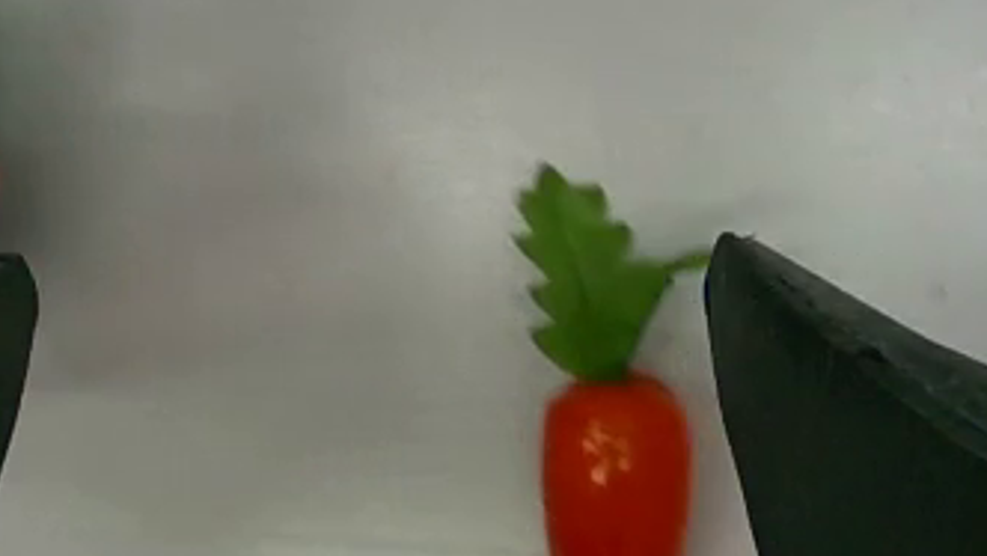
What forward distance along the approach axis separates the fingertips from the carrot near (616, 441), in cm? Still 5.5cm.
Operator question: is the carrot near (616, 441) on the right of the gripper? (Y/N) Y
